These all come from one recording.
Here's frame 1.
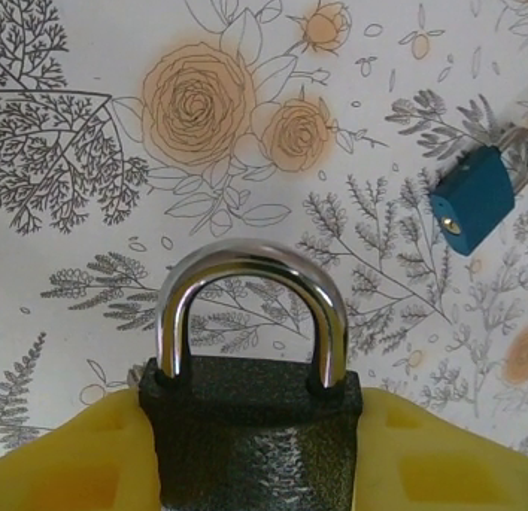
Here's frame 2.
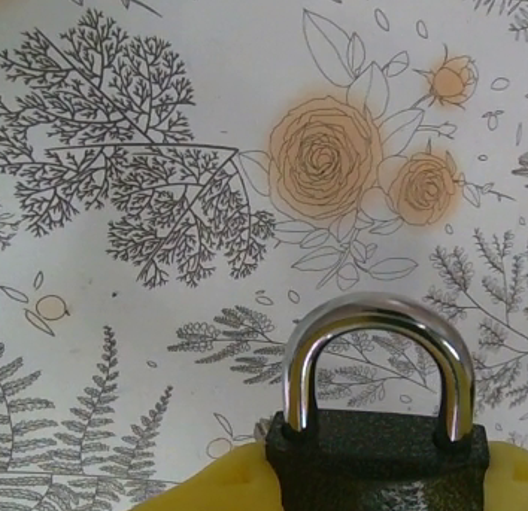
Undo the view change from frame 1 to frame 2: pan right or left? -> right
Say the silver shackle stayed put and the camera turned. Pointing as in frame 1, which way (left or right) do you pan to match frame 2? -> left
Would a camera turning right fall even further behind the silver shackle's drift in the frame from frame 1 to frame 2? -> no
